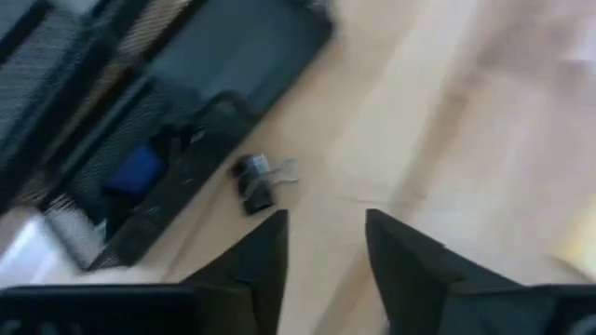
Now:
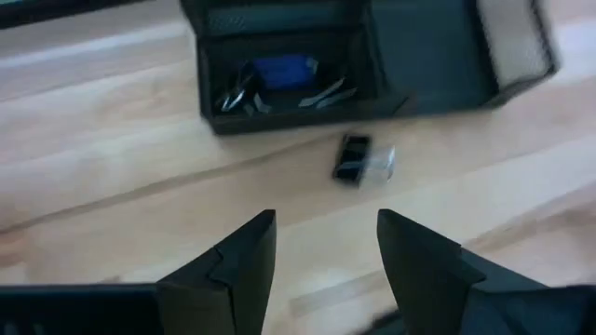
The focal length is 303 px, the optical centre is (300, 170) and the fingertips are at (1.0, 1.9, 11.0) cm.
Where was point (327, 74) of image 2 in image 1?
[160, 142]
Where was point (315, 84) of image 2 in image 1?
[163, 157]
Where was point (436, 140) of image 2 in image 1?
[310, 104]
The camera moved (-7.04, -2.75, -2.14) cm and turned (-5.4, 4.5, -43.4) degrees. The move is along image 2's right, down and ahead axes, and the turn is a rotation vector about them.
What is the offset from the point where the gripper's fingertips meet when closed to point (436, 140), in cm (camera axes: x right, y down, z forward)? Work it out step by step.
In image 1: (310, 104)
Lens distortion: small
Corrected for the turn = (310, 104) rotated by (5.4, -4.5, 43.4) degrees = (342, 93)
Parallax in x = 342 - 436 = -94 px
Pixels from centre = 342 - 300 = 42 px
Depth = (focal length × move right - pixels from centre × move ahead) / parallax = (303 × (-7.04) - 42 × (-2.14)) / (-94) = (-2133.12 - (-89.88)) / (-94) = -2043.24 / (-94) = 21.7 cm
Right of the camera = (x - centre x) × depth / focal length = (436 - 300) × 21.7 / 303 = 9.7 cm
Down from the camera = (y - centre y) × depth / focal length = (140 - 170) × 21.7 / 303 = -2.1 cm
Offset = (right, down, depth) - fingertips = (9.7, -2.1, 21.7) - (1.0, 1.9, 11.0) = (8.7, -4.0, 10.7) cm
If I closed now, would that point be between the fingertips? no
